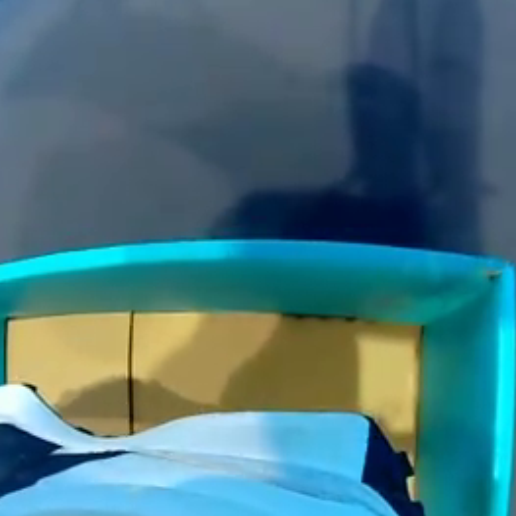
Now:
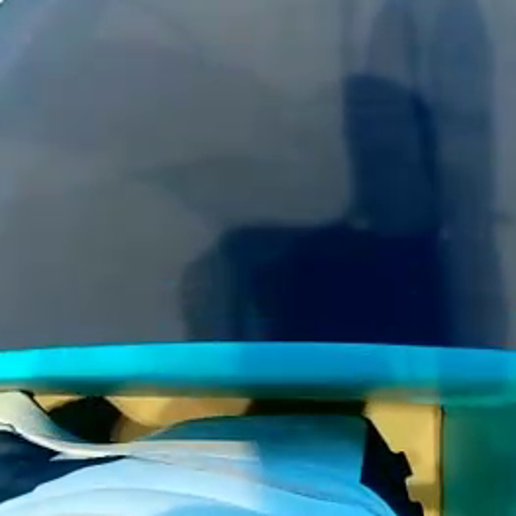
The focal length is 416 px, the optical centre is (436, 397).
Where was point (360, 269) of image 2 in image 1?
[356, 225]
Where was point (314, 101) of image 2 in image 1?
[321, 76]
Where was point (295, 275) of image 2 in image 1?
[300, 228]
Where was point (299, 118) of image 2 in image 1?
[307, 92]
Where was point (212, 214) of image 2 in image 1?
[229, 175]
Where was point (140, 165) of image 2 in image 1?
[163, 131]
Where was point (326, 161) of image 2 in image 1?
[330, 131]
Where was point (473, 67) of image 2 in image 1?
[468, 47]
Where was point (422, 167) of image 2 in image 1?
[415, 138]
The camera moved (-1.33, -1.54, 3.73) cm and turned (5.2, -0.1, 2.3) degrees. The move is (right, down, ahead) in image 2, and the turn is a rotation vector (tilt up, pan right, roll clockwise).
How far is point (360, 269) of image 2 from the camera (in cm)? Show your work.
In image 1: (356, 225)
Lens distortion: too large to triangulate
Depth ≈ 23.5 cm
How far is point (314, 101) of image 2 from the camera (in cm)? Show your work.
In image 1: (321, 76)
Lens distortion: too large to triangulate
Depth ≈ 22.6 cm
